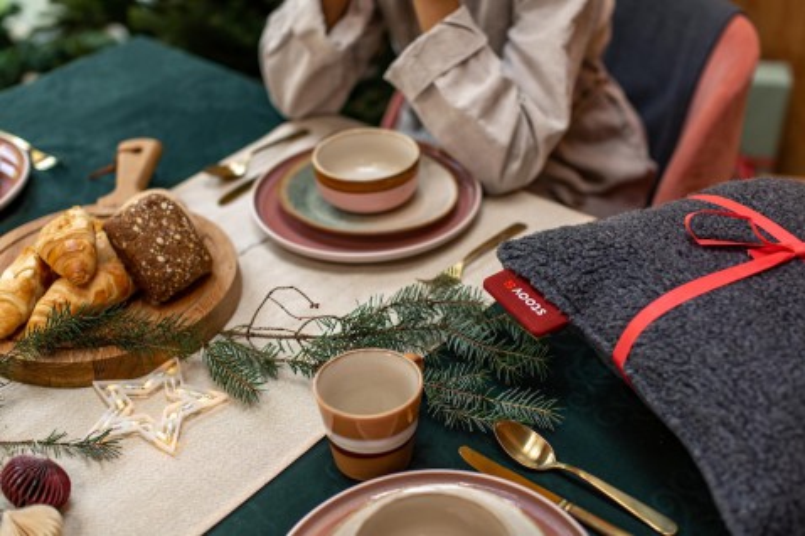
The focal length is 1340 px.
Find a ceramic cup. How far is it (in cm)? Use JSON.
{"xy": [371, 410], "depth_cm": 111.4}
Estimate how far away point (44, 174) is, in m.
1.553
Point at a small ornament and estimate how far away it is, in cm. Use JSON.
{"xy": [147, 388], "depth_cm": 120.8}
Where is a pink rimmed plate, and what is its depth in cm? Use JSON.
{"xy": [361, 243], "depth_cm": 138.2}
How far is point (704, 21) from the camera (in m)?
1.616
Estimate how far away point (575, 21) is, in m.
1.444
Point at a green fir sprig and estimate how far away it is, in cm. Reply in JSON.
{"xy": [401, 322], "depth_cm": 123.1}
